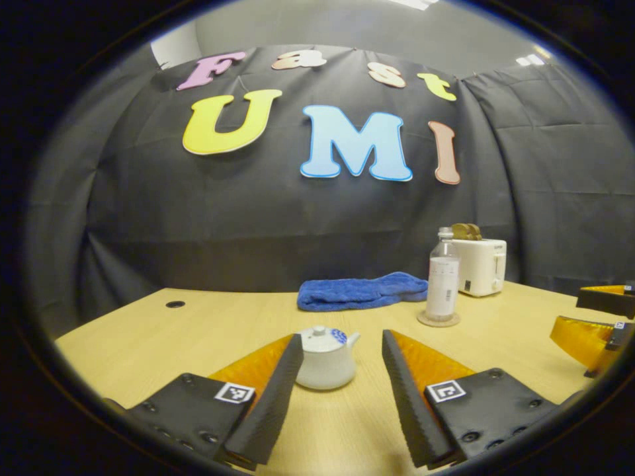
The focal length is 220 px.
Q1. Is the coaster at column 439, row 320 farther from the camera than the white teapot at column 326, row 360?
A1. yes

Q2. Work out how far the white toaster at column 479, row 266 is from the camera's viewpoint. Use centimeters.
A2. 42.0 cm

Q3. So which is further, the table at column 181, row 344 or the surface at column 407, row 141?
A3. the surface at column 407, row 141

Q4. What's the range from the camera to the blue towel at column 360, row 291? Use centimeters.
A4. 51.7 cm

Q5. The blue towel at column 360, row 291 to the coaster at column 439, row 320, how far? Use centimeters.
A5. 22.3 cm

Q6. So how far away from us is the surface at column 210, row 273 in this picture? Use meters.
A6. 0.601 m

